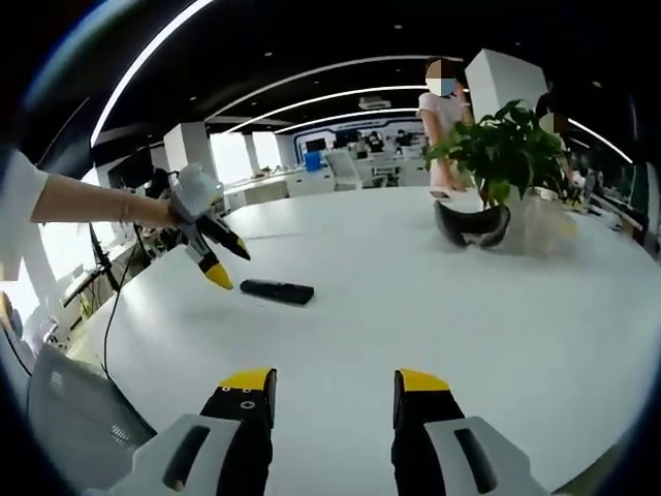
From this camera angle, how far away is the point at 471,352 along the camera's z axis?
19.2 cm

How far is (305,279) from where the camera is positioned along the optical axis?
1.280ft

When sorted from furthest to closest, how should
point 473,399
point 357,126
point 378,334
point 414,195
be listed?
point 357,126 → point 414,195 → point 378,334 → point 473,399

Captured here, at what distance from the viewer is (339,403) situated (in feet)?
0.59

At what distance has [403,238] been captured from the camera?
1.556 feet

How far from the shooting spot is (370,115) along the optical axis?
14.982 feet

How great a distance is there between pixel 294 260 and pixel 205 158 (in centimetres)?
413.4

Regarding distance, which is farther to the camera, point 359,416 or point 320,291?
point 320,291

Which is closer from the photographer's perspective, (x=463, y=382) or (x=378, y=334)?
(x=463, y=382)

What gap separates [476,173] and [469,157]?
0.130 feet

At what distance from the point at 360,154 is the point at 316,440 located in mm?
5023

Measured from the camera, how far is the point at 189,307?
366mm

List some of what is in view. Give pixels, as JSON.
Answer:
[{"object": "plant", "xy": [505, 155]}]

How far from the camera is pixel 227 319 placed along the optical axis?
31.9cm

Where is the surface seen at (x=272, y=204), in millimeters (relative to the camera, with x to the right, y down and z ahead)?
(-328, -333, 1123)

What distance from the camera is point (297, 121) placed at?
4793 mm

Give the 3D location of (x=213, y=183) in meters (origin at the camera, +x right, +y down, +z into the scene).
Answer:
(-0.184, -0.126, 0.283)

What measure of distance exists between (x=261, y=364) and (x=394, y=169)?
2825mm
